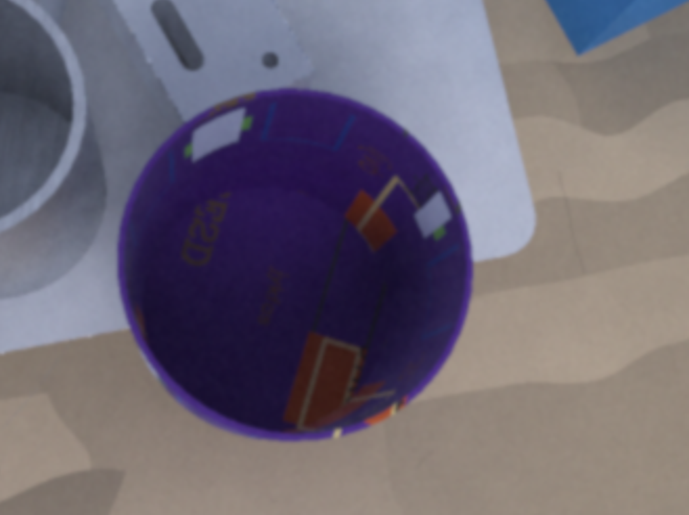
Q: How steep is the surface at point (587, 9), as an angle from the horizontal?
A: Roughly 90°
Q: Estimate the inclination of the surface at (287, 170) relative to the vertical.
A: Roughly 3°
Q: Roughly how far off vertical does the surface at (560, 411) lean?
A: Roughly 90°
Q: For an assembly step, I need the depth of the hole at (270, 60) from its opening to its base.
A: Roughly 0.9 cm
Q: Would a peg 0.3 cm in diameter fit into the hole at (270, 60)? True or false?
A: True
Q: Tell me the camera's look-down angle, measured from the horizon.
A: Roughly 75°
